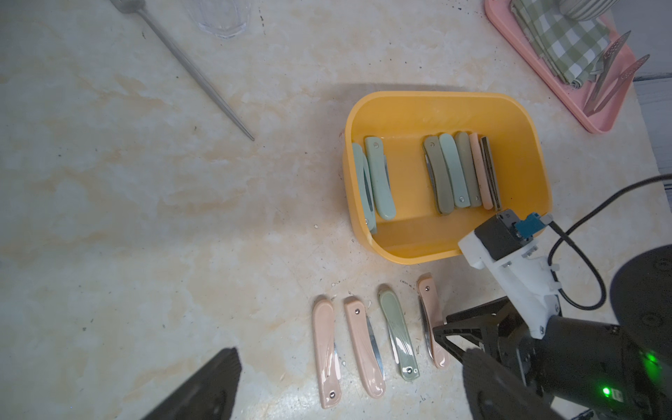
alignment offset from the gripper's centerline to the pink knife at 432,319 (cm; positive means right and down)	[+11.0, +14.1]
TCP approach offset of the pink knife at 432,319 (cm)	13.5
